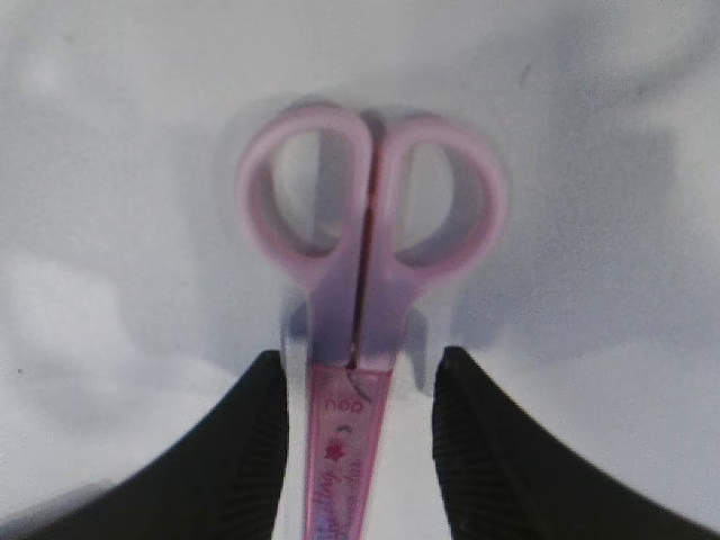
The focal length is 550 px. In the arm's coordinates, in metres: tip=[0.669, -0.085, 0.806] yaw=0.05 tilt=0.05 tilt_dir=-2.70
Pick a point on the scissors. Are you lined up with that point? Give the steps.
Scissors: pixel (361, 289)
Spot straight below the gripper: (356, 364)
Offset right in the picture ≈ 0.001 m
Offset up in the picture ≈ 0.016 m
Picture right, in the arm's axes = (cos(yaw), sin(yaw)) = (cos(0.05), sin(0.05)) = (0.999, 0.050)
Picture up, in the arm's axes = (-sin(yaw), cos(yaw)) = (-0.050, 0.999)
Move = offset right × picture right + offset up × picture up = 0.001 × (0.999, 0.050) + 0.016 × (-0.050, 0.999) = (0.000, 0.016) m
Goal = tip + move = (0.669, -0.085) + (0.000, 0.016) = (0.669, -0.069) m
Distance to move = √(0.000² + 0.016²) = 0.016 m
Lined up (within 0.02 m)? 0.016 < 0.02, so yes
